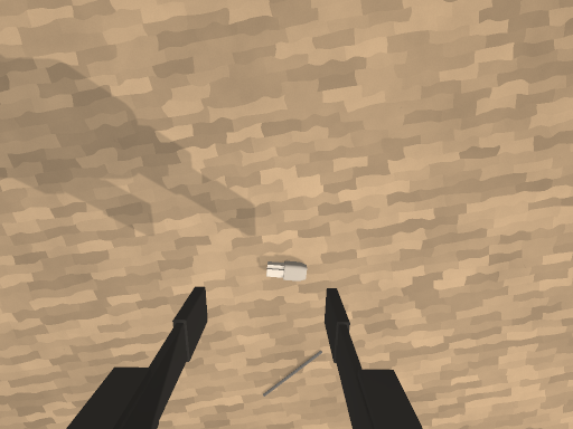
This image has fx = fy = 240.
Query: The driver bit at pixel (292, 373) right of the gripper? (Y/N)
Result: Y
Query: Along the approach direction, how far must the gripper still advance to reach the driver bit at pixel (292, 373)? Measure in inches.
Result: 2.5 in in the pointing direction.
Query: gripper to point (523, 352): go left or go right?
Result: Confirmed: right.
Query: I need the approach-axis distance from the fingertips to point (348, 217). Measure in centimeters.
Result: Around 6.9 cm forward.
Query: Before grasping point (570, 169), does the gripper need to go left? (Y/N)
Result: N
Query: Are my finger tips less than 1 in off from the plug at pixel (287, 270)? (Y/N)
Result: N
